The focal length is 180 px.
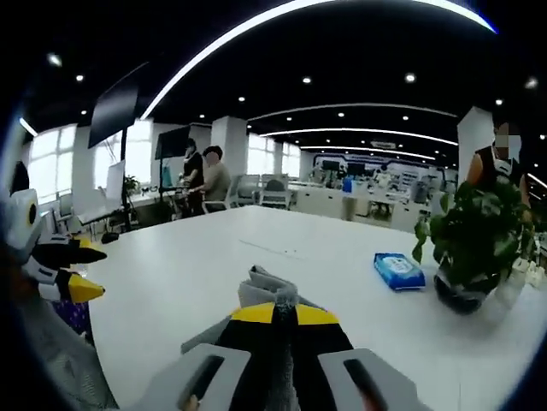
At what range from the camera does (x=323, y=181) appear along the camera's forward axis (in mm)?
5373

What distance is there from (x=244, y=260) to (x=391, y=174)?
5502mm

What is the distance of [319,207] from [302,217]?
1.726 m

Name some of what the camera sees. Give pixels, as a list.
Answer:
- dark pot (458, 296)

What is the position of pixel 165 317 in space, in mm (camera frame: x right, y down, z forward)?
(-219, 185, 251)

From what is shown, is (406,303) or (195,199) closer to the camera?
(406,303)

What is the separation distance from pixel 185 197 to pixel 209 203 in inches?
18.16

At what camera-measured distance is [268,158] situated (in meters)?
5.682

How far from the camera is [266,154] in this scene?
563.5cm

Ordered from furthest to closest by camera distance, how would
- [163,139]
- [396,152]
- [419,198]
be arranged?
[396,152]
[419,198]
[163,139]

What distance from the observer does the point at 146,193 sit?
7.320 feet

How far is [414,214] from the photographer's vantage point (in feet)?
6.742

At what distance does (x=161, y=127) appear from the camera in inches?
131.35

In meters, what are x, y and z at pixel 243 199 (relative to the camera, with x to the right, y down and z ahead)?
(-0.630, -0.311, 2.888)

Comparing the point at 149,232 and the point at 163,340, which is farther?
the point at 149,232

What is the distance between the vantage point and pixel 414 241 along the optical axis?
714 mm

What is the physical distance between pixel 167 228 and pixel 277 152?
17.639ft

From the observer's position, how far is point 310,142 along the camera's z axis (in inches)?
223.81
